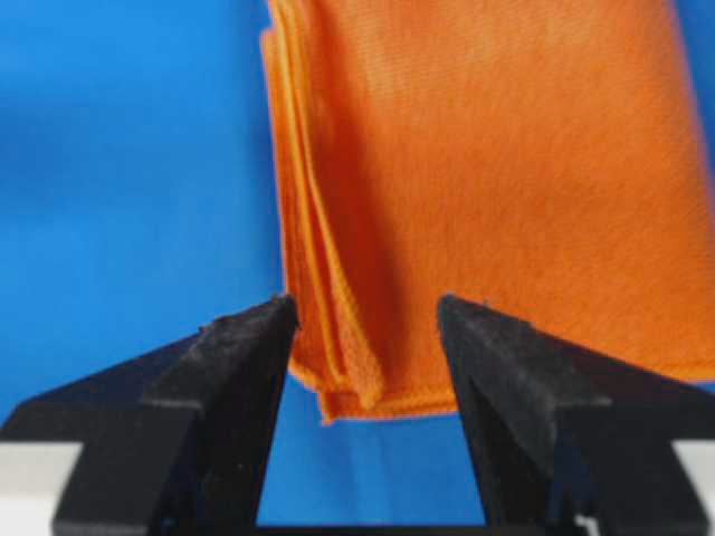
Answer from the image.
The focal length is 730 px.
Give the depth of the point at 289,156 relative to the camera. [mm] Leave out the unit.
275
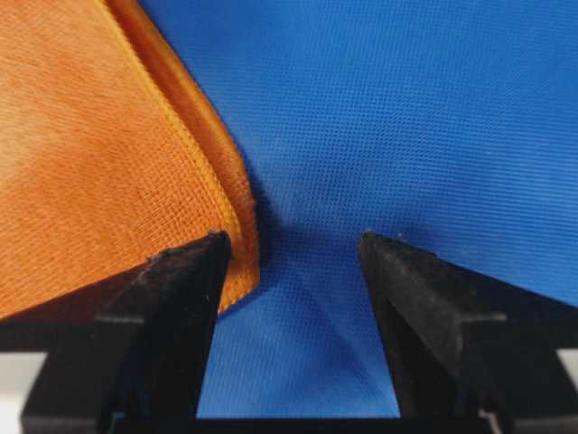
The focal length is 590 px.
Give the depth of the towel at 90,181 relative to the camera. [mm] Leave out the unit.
191
